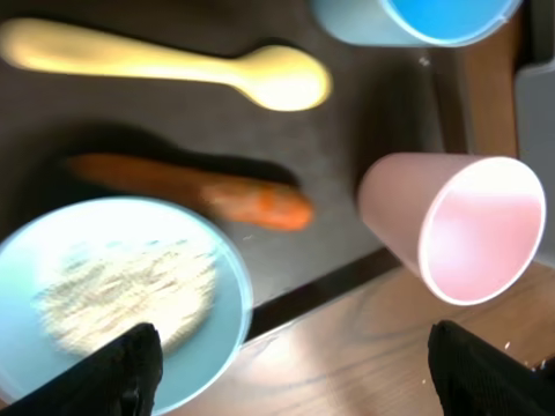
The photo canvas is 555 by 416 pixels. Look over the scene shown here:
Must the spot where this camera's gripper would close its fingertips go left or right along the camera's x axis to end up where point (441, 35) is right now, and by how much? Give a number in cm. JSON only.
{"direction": "right", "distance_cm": 6.2}

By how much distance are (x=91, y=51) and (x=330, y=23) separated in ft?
0.399

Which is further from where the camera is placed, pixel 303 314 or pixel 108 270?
pixel 303 314

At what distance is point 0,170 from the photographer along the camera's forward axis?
0.190m

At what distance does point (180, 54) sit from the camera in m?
0.195

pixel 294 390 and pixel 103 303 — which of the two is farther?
pixel 294 390

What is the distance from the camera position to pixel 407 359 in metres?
0.307

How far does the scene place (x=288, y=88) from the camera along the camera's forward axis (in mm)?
212

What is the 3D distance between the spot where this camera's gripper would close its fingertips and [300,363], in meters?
0.199

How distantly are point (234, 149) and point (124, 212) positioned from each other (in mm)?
70

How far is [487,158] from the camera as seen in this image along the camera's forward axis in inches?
6.44

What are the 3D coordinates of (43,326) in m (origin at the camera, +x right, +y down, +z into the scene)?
(-0.123, 0.062, 0.200)

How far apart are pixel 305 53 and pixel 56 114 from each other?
0.135 m

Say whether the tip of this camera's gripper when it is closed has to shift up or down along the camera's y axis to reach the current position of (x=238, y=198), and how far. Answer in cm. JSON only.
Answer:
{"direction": "up", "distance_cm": 3.9}

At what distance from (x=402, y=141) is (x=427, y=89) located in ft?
0.120

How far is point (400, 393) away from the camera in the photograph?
0.315 metres

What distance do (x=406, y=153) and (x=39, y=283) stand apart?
0.216m

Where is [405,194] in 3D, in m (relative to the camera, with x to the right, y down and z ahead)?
(0.064, -0.007, 0.185)

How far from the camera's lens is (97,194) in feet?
0.674

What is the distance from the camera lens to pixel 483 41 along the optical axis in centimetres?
24.5

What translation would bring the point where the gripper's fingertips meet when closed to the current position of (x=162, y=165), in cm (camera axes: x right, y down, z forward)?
(-6.3, -5.6, 10.4)

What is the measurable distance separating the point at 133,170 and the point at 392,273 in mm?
190

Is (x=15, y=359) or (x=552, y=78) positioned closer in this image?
(x=15, y=359)

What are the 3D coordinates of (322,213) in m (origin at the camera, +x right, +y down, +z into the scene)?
(0.029, 0.003, 0.246)

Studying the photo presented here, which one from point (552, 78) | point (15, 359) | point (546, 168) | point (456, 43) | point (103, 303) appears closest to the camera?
point (456, 43)

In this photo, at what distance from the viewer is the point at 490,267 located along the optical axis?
0.193 metres

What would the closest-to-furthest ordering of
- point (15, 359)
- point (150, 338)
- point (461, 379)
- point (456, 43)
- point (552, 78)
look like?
point (461, 379) < point (150, 338) < point (456, 43) < point (15, 359) < point (552, 78)
